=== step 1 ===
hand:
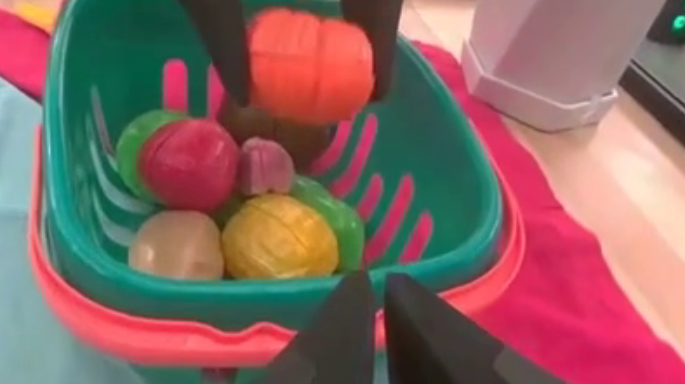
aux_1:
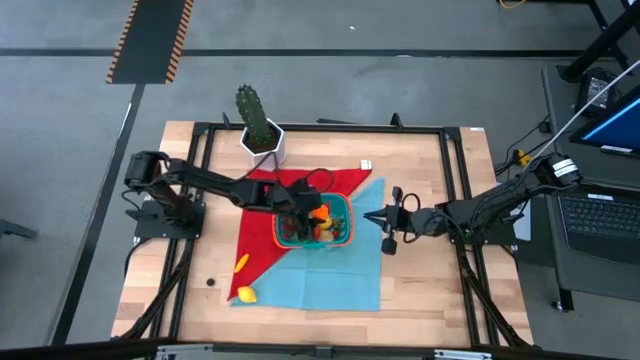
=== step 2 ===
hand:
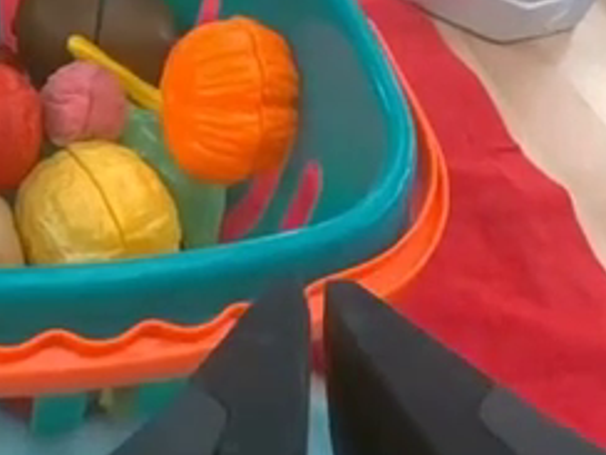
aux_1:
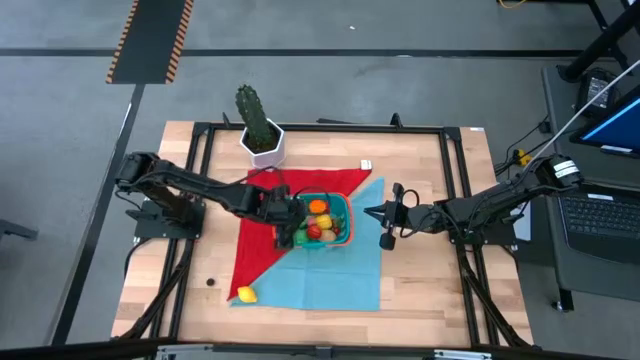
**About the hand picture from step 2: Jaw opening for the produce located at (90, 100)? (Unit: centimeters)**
2.6 centimetres

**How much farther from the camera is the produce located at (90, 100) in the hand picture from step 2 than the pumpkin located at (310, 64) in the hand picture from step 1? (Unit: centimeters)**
6.4 centimetres

